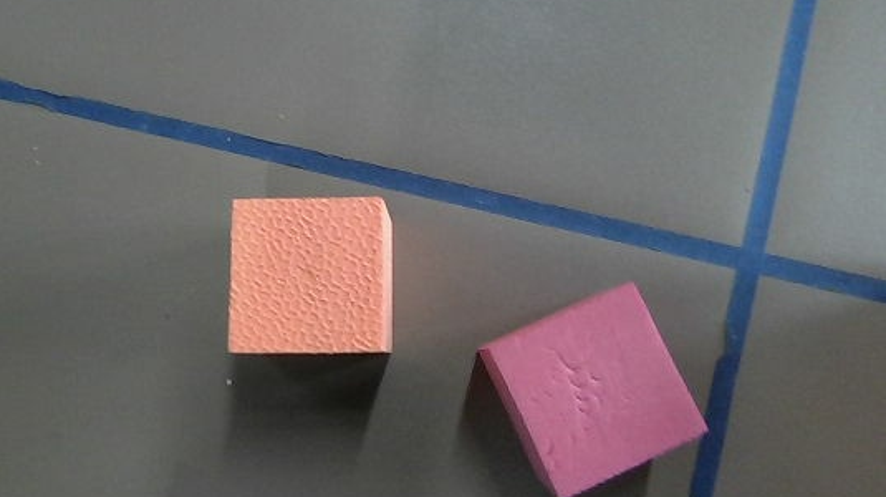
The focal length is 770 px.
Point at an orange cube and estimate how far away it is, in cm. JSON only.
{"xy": [308, 257], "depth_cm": 29.5}
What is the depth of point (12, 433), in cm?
35.5
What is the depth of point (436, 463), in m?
0.340
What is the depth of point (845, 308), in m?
0.335
